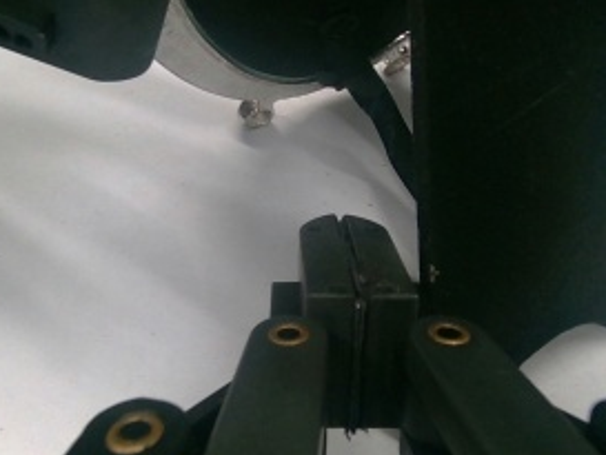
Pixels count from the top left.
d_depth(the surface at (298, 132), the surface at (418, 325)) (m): 0.10
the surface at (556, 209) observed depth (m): 0.11
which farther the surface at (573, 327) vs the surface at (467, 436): surface at (573, 327)
